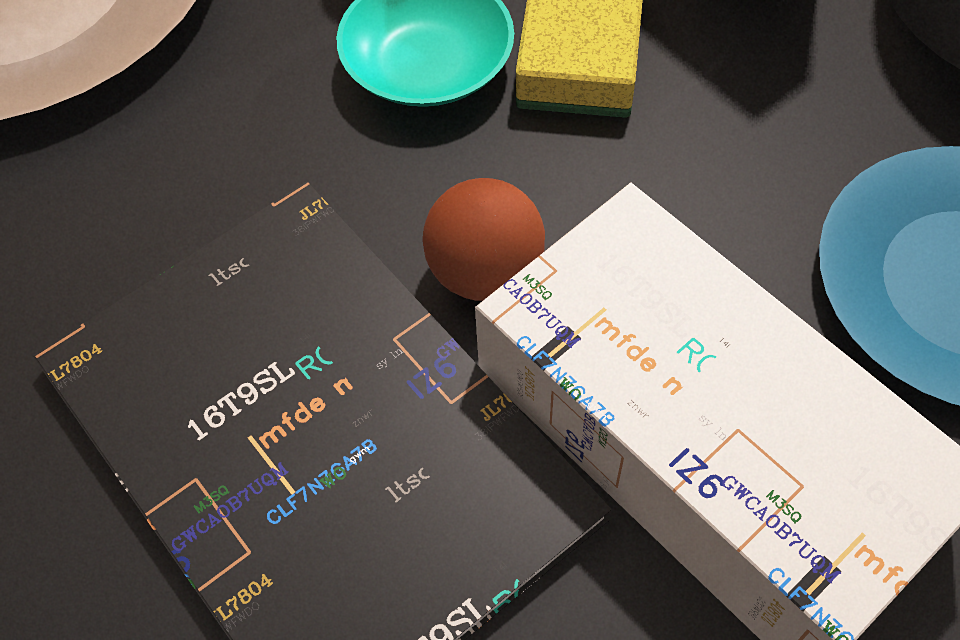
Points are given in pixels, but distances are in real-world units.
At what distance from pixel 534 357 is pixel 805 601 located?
0.138 m

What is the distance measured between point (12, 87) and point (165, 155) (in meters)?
0.093

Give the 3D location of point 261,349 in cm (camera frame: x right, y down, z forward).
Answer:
(-9.9, 1.3, 50.9)

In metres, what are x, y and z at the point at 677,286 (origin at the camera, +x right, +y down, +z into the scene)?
(0.083, -0.014, 0.468)

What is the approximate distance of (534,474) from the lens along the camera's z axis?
1.558 ft

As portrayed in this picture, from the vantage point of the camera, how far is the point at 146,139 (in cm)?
59.0

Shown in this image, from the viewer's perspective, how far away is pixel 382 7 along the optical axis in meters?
0.615

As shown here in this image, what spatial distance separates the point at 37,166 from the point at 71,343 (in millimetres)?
123

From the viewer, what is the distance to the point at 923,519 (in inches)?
16.31

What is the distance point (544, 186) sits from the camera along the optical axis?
0.568 metres

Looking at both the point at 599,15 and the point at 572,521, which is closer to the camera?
the point at 572,521

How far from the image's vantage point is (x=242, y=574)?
17.98 inches

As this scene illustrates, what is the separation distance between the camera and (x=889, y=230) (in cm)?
54.1

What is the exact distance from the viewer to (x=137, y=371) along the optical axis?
505mm

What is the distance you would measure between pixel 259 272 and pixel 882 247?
11.74 inches

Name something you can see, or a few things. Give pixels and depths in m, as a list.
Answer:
- ball (481, 236): 0.490 m

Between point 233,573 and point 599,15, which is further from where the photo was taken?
point 599,15

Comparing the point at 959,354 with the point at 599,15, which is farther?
the point at 599,15
